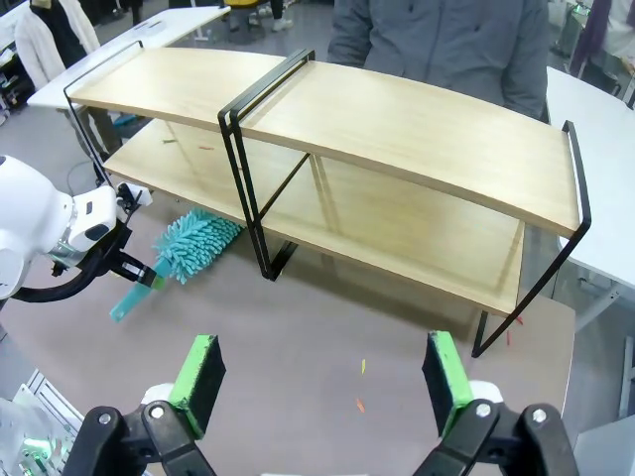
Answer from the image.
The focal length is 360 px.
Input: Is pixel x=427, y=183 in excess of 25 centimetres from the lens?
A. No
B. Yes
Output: B
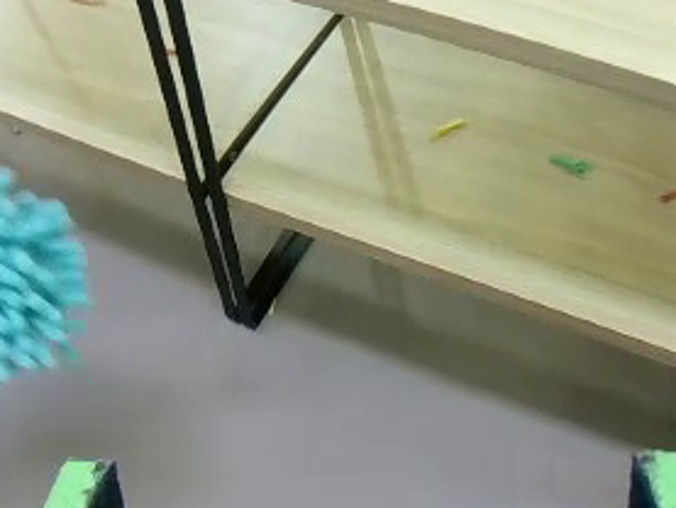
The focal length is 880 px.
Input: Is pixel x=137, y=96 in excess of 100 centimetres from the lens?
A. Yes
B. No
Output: B
